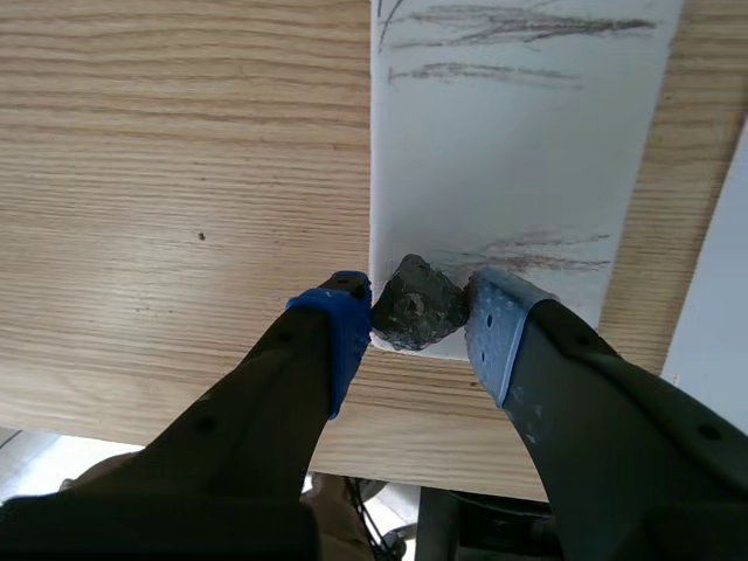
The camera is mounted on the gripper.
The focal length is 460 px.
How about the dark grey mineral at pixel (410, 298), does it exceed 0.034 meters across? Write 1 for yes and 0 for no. 0
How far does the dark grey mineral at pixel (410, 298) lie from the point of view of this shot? around 12.6 centimeters
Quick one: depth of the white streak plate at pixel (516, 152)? around 10.3 centimeters
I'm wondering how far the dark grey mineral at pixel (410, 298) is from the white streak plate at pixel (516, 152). around 4.6 centimeters
